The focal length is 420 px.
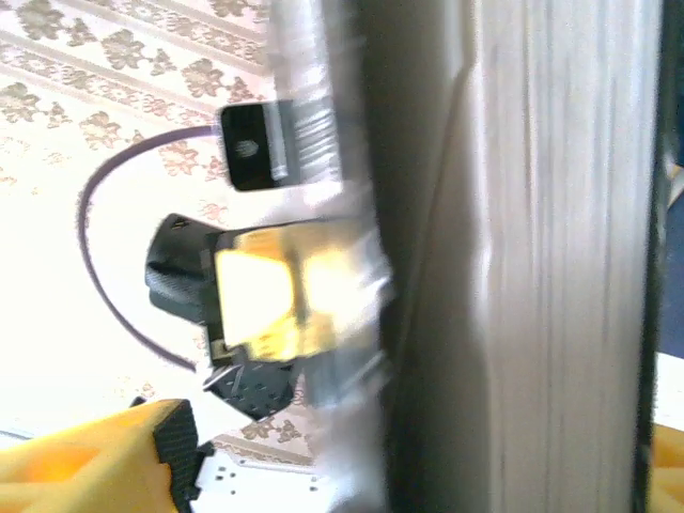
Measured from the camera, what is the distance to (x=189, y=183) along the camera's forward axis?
0.726 m

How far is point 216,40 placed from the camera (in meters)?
0.703

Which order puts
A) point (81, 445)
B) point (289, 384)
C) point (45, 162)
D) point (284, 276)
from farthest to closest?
point (45, 162)
point (289, 384)
point (284, 276)
point (81, 445)

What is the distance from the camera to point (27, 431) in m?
0.753

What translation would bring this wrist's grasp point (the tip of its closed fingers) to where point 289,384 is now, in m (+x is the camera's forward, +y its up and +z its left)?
(0.212, -0.058, 0.042)

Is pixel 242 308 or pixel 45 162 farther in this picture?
pixel 45 162

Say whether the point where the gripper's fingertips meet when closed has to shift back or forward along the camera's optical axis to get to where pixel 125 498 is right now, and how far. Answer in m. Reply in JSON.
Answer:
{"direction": "back", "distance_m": 0.027}

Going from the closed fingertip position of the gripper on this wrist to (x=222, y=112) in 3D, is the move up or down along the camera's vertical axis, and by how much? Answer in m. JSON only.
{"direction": "up", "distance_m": 0.102}

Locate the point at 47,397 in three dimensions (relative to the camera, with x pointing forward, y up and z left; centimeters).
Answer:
(74.8, -25.5, 54.0)

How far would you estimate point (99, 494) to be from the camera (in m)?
0.059

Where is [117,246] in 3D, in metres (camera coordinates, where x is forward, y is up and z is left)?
(0.727, 0.017, 0.400)

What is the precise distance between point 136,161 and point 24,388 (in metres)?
0.457

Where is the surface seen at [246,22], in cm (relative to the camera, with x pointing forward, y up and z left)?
(70.3, 39.6, 16.8)

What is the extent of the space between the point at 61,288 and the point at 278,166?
706 millimetres

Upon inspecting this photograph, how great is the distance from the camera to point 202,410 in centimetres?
33.4

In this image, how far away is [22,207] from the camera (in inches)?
27.79

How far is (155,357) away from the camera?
753 mm

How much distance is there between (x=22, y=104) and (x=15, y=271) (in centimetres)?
28.5

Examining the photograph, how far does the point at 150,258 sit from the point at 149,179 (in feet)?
1.722

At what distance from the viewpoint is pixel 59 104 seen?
0.692m

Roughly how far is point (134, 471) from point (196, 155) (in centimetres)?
72.2

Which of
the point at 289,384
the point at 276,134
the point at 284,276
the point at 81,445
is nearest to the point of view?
the point at 81,445

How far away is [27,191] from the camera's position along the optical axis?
2.307 ft

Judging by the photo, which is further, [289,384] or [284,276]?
[289,384]

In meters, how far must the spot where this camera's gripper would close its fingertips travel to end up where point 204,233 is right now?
0.214

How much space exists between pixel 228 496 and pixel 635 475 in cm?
47.5

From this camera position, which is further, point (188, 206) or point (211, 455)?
point (188, 206)
